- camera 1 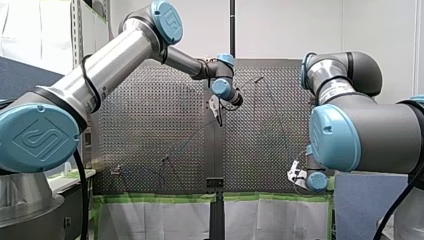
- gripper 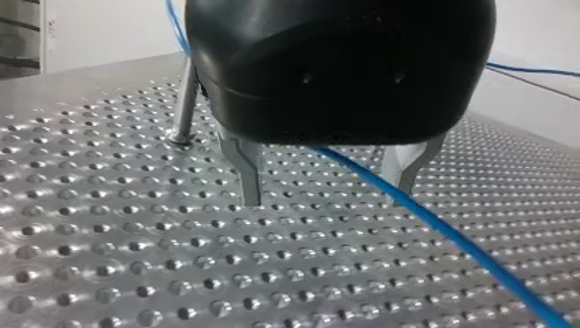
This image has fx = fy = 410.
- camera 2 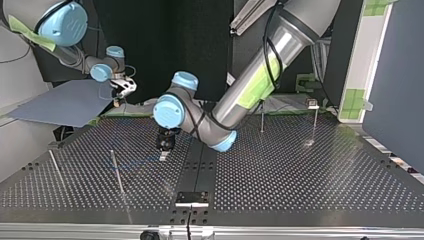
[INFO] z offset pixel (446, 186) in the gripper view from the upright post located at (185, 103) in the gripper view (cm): 8
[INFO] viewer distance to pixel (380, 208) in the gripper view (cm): 29
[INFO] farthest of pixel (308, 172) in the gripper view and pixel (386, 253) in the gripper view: pixel (308, 172) in the gripper view
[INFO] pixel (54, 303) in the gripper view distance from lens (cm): 16
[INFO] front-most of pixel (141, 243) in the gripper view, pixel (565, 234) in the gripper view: pixel (141, 243) in the gripper view
